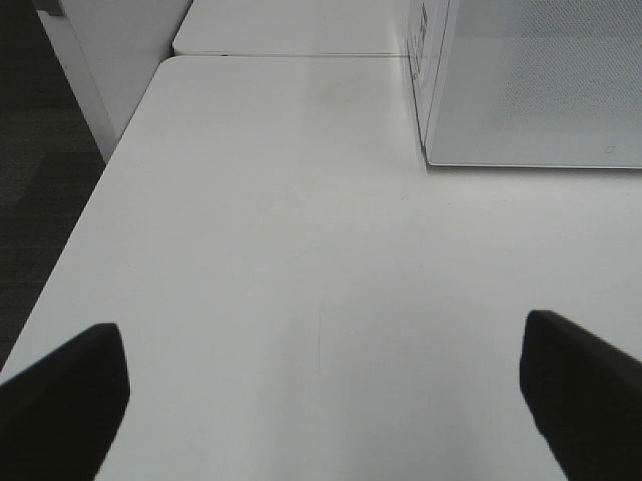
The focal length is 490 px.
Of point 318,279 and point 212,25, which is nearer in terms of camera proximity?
point 318,279

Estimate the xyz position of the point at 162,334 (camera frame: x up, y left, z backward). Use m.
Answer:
(-0.094, 0.128, -0.404)

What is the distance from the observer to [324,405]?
362 mm

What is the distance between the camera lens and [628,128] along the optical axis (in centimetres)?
47.8

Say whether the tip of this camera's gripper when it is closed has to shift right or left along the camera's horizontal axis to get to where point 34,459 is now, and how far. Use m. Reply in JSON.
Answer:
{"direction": "left", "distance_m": 0.048}

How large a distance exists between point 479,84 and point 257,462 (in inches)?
14.22

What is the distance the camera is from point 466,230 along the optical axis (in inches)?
18.73

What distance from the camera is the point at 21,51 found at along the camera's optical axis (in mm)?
2107

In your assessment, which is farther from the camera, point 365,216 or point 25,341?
point 365,216

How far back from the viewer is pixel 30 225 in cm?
143.4

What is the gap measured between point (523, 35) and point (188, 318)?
366 mm

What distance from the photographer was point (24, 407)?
83 millimetres

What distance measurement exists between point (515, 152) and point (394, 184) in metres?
0.125

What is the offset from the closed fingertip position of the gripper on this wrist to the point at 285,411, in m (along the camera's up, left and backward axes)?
(-0.108, 0.024, -0.239)

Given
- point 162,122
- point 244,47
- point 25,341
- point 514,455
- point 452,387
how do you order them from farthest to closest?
point 244,47
point 162,122
point 25,341
point 452,387
point 514,455

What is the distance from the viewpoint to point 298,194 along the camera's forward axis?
1.678ft

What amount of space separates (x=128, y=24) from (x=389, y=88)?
1.076ft

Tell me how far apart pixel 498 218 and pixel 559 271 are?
0.242 ft

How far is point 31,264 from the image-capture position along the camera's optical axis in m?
1.338

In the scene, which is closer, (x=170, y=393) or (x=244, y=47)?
(x=170, y=393)

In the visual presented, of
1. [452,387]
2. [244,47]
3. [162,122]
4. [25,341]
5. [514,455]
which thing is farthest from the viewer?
[244,47]

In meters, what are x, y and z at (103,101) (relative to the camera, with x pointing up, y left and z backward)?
(0.130, 0.238, -0.552)

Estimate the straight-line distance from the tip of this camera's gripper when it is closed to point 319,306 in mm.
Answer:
302

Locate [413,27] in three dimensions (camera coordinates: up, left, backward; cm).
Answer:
(24.1, -11.9, -62.7)

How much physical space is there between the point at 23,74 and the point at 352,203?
6.549 ft

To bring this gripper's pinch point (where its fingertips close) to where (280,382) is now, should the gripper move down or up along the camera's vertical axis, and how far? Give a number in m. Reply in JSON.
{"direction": "down", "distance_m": 0.092}

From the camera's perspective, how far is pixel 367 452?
339 millimetres
